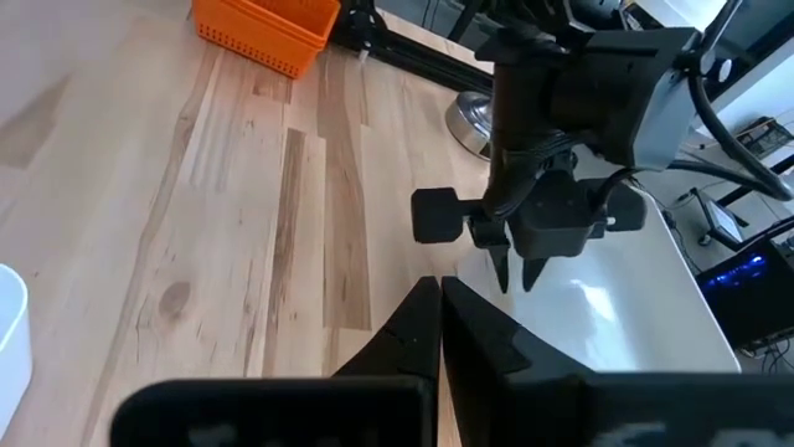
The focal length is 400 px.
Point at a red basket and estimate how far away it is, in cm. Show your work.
Location: (274, 30)
Edge pixels: (207, 39), (326, 39)
Size in the image = 326 - 207 = 119 px
True size ≈ 14.4 cm
Distance from the camera = focal length · true size / size in the image = 400 · 14.4 / 119 = 48.4 cm
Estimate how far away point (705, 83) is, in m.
0.237
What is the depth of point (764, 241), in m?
2.225
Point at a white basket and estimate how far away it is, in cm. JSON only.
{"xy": [15, 327], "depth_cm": 17.5}
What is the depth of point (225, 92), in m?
0.435
